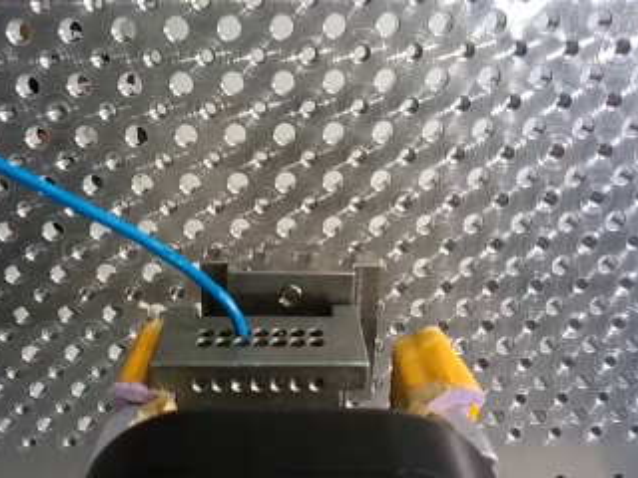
- Find the depth of the table @ (x=507, y=150). Measure in centimetres.
- about 25.2 centimetres
- From this vantage point, how far off is the spot at pixel (x=467, y=196), in centimetres?
- about 25.7 centimetres
- Compare the depth of the spot at pixel (x=609, y=369) and the spot at pixel (x=60, y=102); which is closer to the camera?
- the spot at pixel (x=60, y=102)
